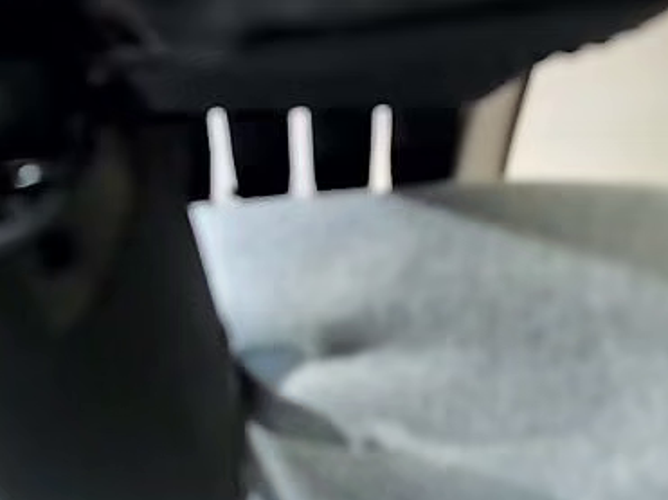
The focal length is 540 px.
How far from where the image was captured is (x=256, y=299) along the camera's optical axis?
0.110 m

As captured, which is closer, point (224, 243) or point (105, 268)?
point (105, 268)

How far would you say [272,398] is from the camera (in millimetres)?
100

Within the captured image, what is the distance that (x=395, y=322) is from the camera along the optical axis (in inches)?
4.06

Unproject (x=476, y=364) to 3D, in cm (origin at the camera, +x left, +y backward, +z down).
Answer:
(-2.6, -10.0, 2.1)

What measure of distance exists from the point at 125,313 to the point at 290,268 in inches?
1.93

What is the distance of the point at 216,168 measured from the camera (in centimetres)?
12.1

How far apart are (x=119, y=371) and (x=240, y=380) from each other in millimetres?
27

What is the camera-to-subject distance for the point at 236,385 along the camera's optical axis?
0.283ft

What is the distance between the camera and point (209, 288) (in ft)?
0.255

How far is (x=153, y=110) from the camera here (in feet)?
0.214

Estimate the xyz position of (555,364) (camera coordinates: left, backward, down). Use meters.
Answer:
(-0.040, -0.099, 0.020)

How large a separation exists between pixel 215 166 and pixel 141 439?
0.066 meters

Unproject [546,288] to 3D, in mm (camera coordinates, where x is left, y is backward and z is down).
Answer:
(-40, -102, 7)

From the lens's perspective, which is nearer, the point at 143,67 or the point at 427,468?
the point at 143,67

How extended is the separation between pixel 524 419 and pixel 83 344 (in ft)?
0.241

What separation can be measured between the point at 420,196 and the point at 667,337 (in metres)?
0.050

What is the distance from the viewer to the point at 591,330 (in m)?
0.100

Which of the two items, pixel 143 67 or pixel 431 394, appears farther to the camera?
pixel 431 394

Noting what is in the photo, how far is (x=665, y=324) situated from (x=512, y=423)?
0.033m

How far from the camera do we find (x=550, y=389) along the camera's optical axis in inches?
3.86
